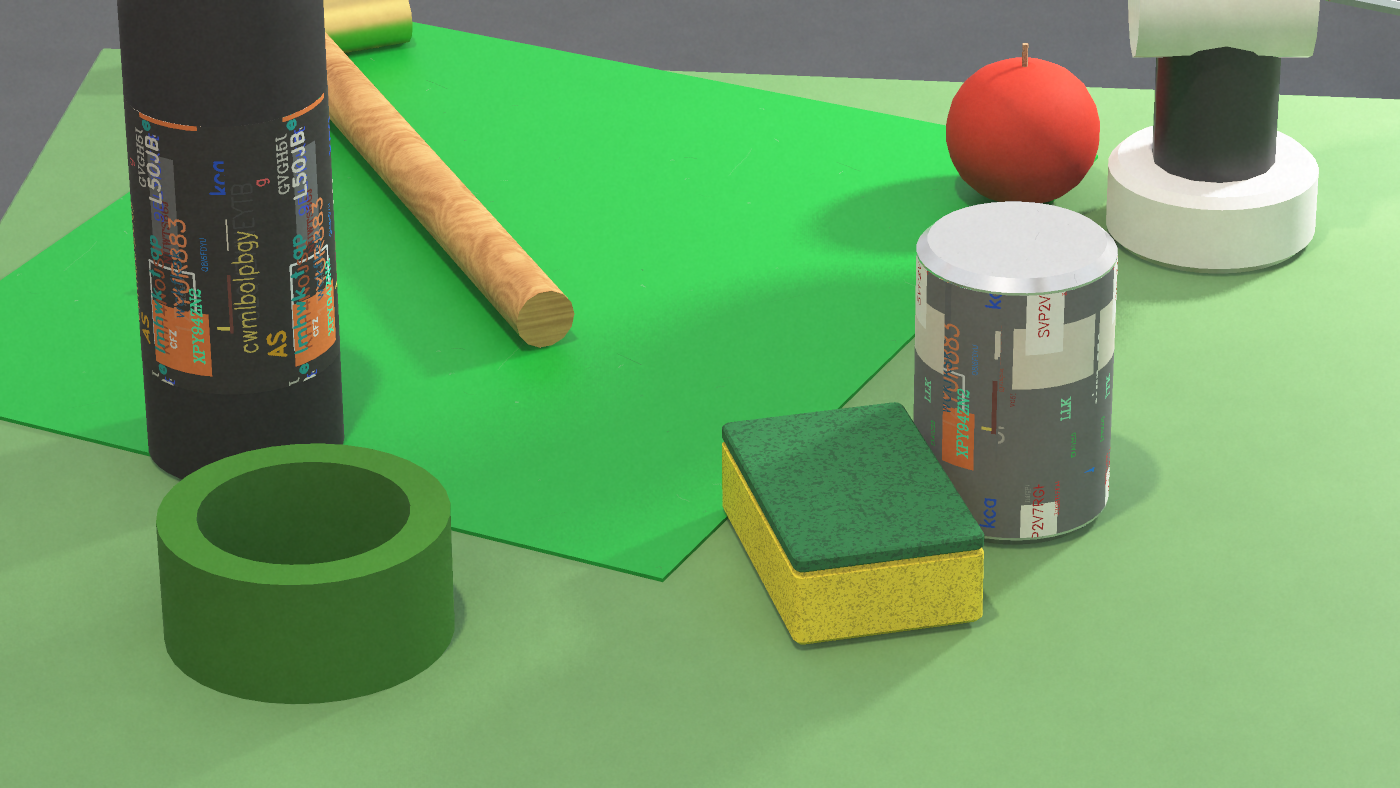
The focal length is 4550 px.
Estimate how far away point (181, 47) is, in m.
1.652
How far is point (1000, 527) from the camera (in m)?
1.686
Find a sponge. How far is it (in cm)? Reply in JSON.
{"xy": [852, 523], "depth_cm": 163.0}
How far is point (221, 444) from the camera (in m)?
1.725
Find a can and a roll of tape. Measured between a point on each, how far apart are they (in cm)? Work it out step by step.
Can: at (1018, 364), depth: about 165.4 cm
Roll of tape: at (306, 608), depth: about 157.7 cm
Difference across the image: about 26.6 cm
Depth difference = 165.4 - 157.7 = 7.7 cm
Distance = sqrt(difference across the image^2 + depth difference^2) = sqrt(26.6^2 + 7.7^2) = 27.7 cm
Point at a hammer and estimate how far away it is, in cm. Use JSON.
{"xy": [431, 176], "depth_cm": 192.5}
